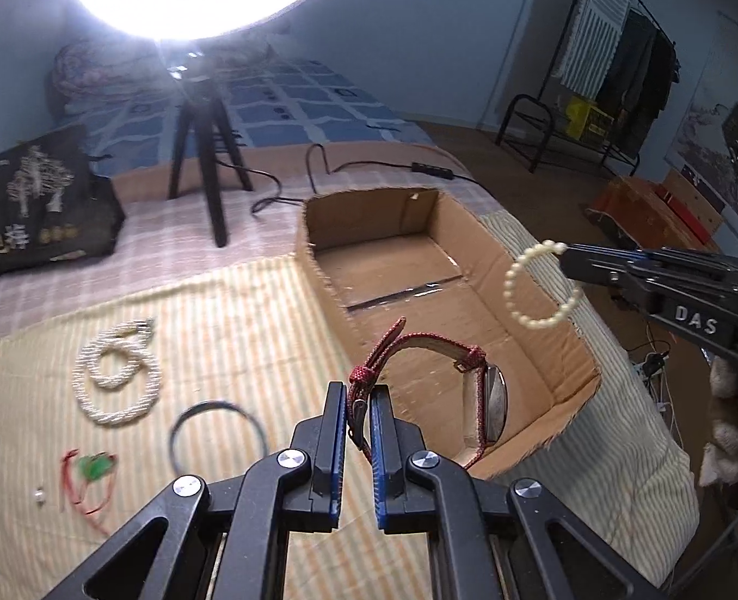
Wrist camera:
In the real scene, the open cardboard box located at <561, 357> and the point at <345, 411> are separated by 23.6 centimeters, point to point.
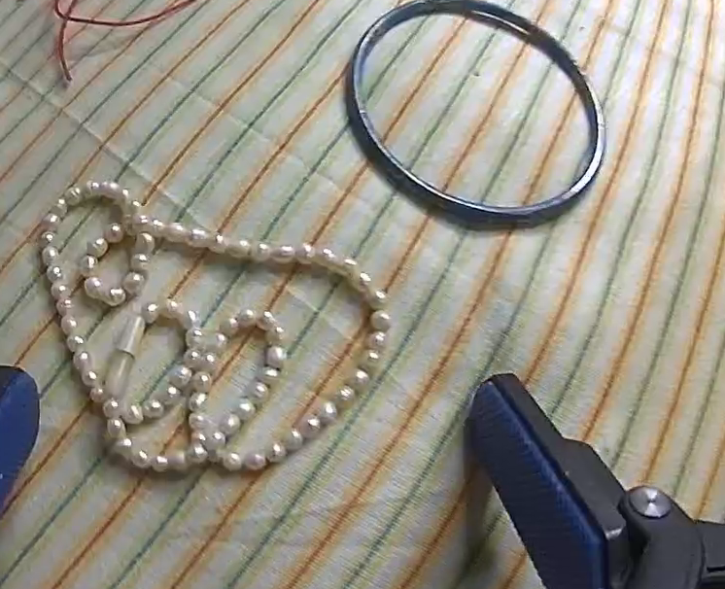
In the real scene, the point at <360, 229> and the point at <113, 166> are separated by 6.1 centimeters, point to point.
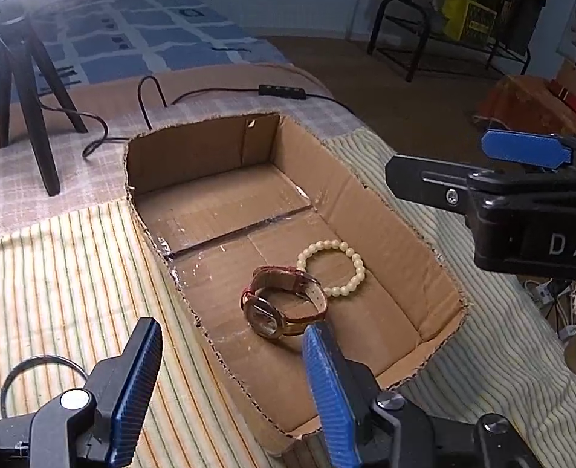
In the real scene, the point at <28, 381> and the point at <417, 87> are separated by 190.7 centimeters, point to point.
